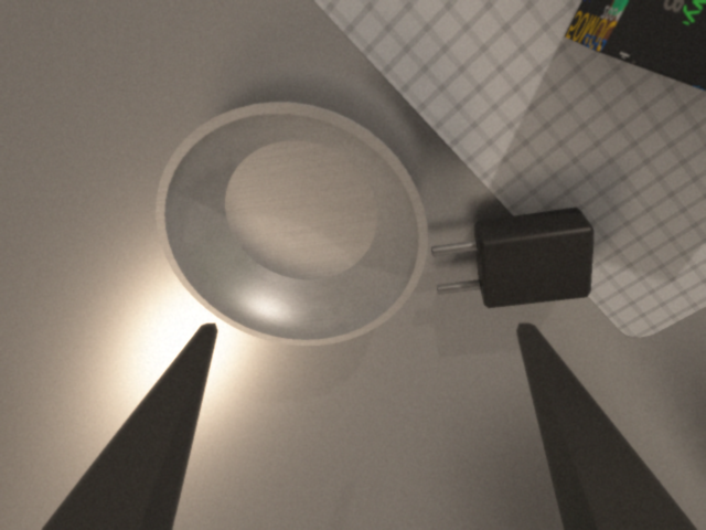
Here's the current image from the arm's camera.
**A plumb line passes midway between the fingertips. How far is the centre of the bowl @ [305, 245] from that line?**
0.031 meters

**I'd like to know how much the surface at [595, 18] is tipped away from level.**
90 deg

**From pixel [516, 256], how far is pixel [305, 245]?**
0.085 meters

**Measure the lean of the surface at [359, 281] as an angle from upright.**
48 deg

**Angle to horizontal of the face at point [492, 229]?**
90 deg

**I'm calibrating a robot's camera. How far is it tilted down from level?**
58 deg

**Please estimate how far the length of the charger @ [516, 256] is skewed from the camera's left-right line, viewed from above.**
12 deg

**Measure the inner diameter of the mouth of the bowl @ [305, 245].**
0.094 meters

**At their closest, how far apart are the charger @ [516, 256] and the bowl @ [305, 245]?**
0.010 meters

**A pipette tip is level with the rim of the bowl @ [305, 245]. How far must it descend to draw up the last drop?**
0.022 meters

